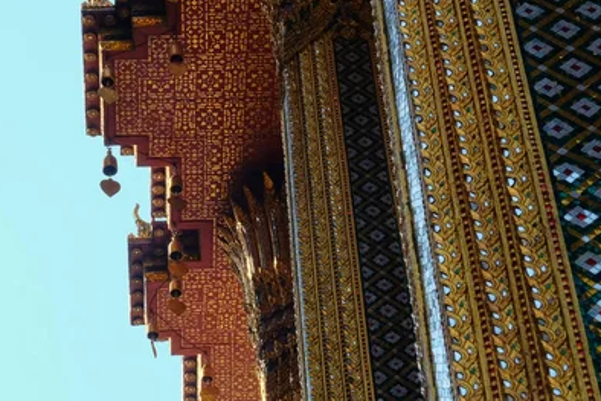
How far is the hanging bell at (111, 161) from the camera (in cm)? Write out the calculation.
Edges: (109, 148), (109, 178)
Real size ≈ 20.6 cm
Size in pixels = 178 - 148 = 30 px
Focal length ≈ 1590 px
Distance from the camera = focal length × real size / size in pixels = 1590 × 20.6 / 30 = 1091.8 cm
